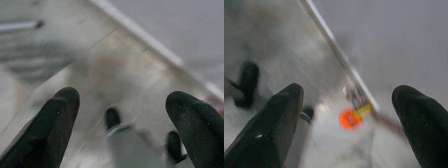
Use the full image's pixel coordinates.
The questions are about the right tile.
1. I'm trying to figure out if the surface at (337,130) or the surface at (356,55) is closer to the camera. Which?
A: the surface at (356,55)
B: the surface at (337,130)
A
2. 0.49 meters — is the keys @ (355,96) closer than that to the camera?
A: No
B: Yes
A
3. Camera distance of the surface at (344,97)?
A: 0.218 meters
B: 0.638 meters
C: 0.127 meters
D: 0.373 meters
B
